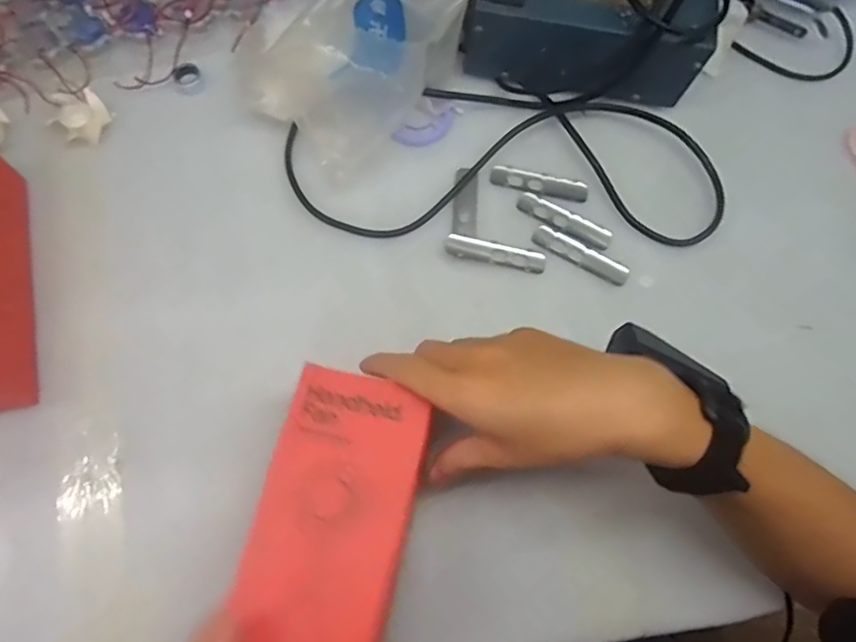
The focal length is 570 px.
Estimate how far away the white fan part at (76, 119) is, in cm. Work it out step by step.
Edge pixels: (49, 121), (111, 120)
Real size ~ 4.9 cm
Size in pixels = sqrt((111 - 49)**2 + (121 - 120)**2) = 62 px
Depth = focal length * real size / size in pixels = 570 * 4.9 / 62 = 45.0 cm
